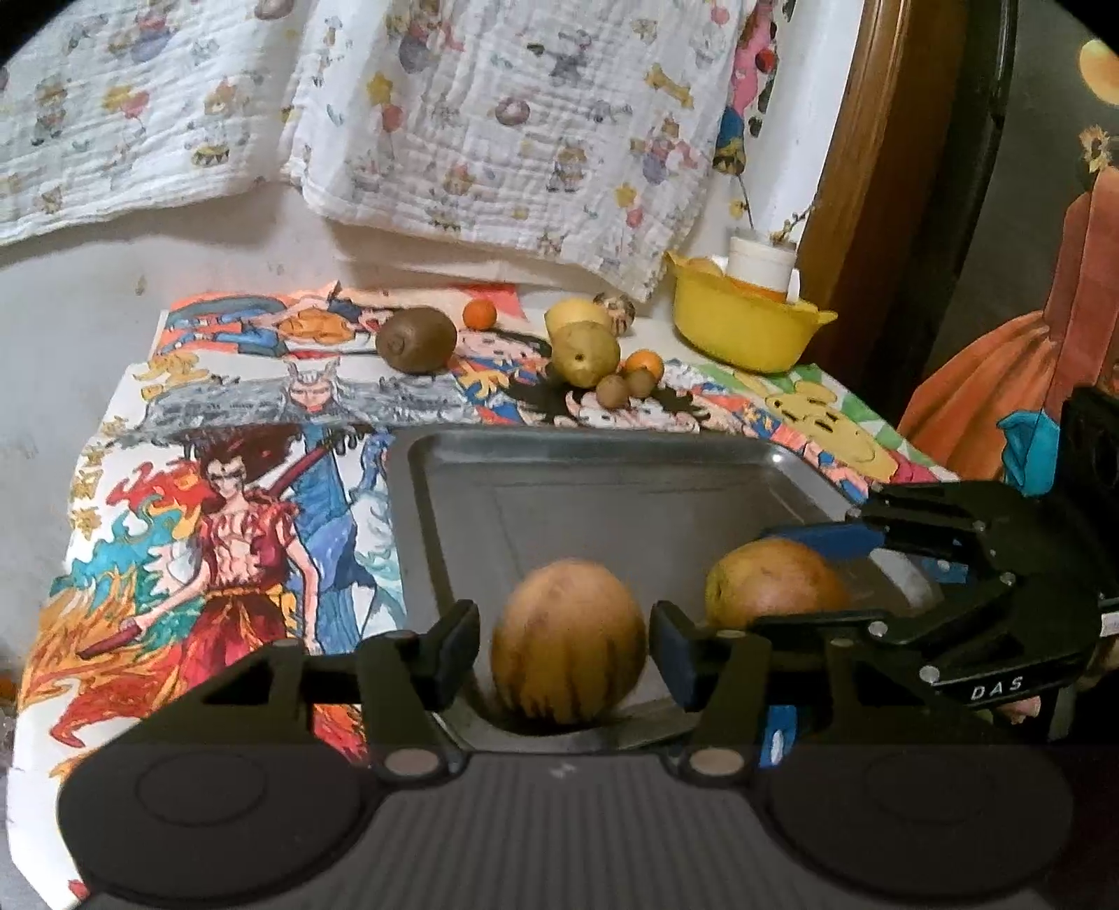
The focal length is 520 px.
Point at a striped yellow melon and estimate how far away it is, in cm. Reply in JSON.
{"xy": [568, 636], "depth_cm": 14.6}
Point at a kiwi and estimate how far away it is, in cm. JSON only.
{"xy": [417, 339], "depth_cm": 34.9}
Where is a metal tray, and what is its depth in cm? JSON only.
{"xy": [487, 503], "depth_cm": 26.7}
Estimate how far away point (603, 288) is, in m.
0.611
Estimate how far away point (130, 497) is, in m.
0.179
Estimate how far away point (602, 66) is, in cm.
41.5
